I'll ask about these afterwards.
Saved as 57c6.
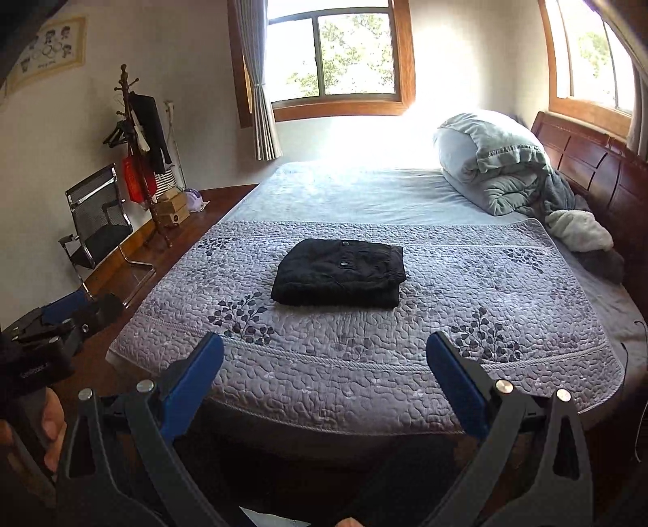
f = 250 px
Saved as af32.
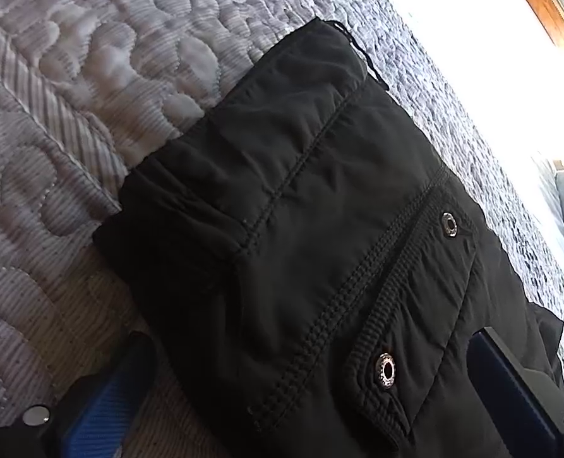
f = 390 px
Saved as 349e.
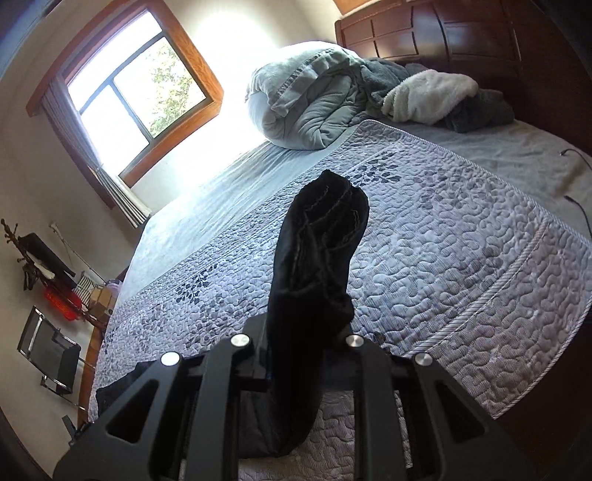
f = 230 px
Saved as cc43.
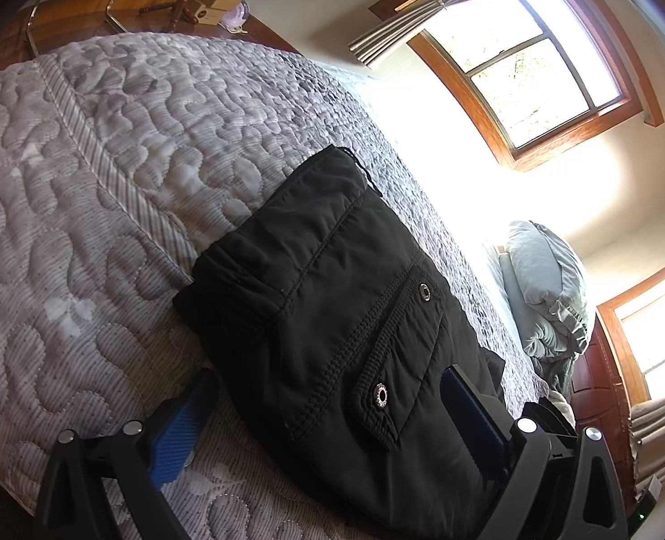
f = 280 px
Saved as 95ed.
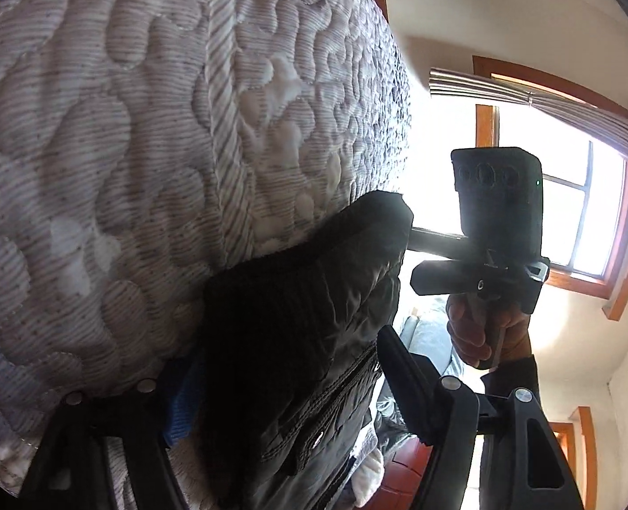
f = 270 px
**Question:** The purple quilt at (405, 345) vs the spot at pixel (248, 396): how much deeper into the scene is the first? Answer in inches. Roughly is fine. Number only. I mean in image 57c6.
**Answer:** 3

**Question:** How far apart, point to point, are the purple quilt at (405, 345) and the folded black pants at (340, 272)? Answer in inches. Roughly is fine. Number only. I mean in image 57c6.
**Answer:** 9

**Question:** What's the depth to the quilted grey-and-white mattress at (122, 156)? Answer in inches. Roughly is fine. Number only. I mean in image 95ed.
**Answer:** 2

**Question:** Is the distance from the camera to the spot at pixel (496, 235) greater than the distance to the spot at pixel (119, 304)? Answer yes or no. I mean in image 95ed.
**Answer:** yes

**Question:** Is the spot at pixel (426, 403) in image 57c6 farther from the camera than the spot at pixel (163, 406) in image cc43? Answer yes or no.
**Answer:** yes

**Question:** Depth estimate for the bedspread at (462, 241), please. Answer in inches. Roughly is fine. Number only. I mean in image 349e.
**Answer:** 12

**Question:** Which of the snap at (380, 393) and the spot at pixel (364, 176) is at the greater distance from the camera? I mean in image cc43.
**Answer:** spot at pixel (364, 176)

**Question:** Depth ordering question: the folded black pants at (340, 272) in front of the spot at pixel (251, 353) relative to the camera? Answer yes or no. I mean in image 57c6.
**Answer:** no

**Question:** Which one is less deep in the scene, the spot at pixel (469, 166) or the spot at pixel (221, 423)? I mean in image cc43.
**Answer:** spot at pixel (221, 423)

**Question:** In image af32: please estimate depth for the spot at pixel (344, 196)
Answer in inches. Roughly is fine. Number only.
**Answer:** 6

